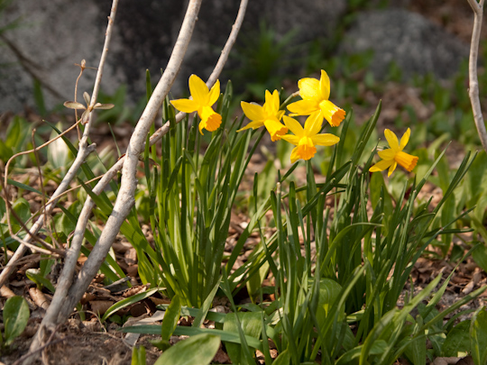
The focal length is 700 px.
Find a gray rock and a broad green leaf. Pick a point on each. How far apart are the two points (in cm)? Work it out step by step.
Gray rock: at (405, 43), depth ~ 196.6 cm
Broad green leaf: at (196, 333), depth ~ 65.6 cm
Offset across the image ~ 66.1 cm
Depth offset = 196.6 - 65.6 = 131.0 cm
Straight-line distance = sqrt(offset across the image**2 + depth offset**2) = sqrt(66.1**2 + 131.0**2) = 146.7 cm
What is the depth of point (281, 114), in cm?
64.2
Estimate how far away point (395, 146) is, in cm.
67.7
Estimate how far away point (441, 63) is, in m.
1.974
